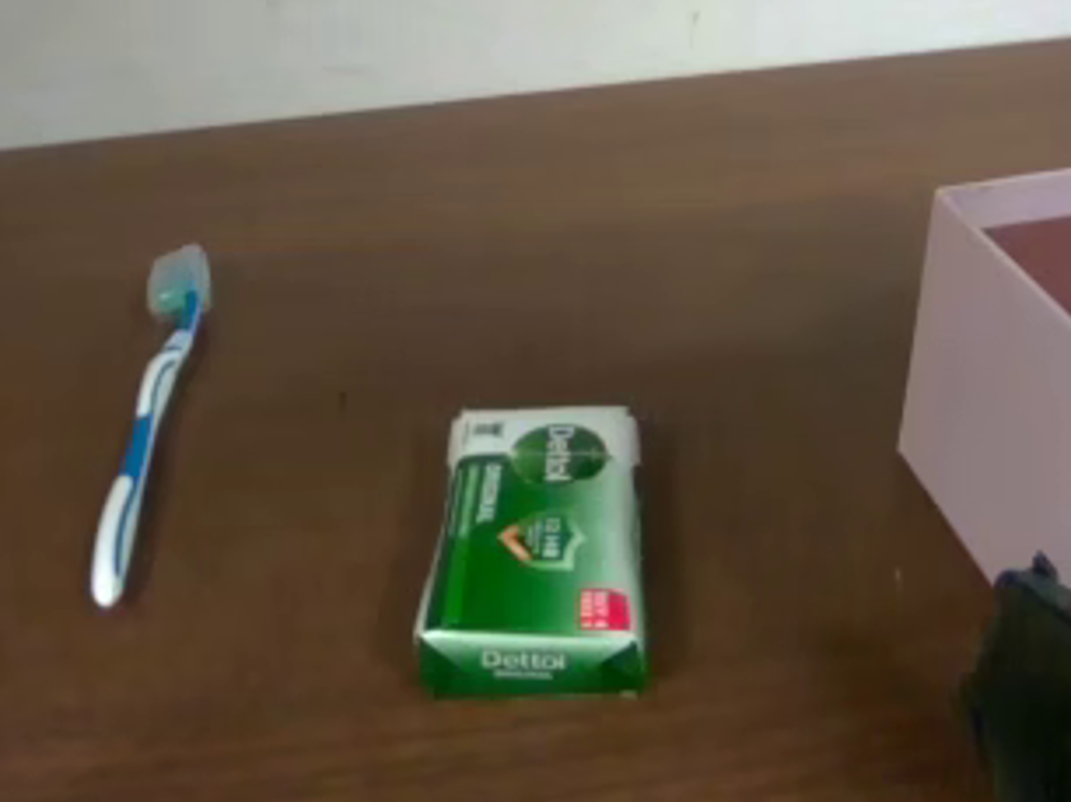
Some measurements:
To grasp the Dettol soap box, what opening width is needed?
(A) 0.052 metres (B) 0.031 metres (C) 0.087 metres (D) 0.019 metres
(A) 0.052 metres

Now find how far the Dettol soap box at (530, 611) is from the toothbrush at (180, 292).
(A) 0.231 metres (B) 0.120 metres
(A) 0.231 metres

what depth is the Dettol soap box at
(A) 0.195 metres (B) 0.136 metres (C) 0.280 metres
(C) 0.280 metres

